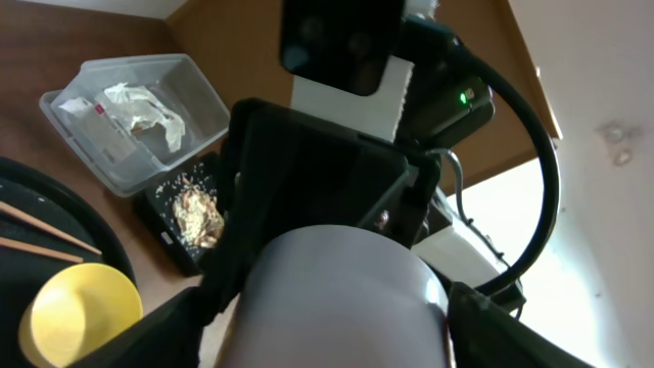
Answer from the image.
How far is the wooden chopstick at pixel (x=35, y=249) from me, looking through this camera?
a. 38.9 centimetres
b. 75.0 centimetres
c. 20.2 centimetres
a
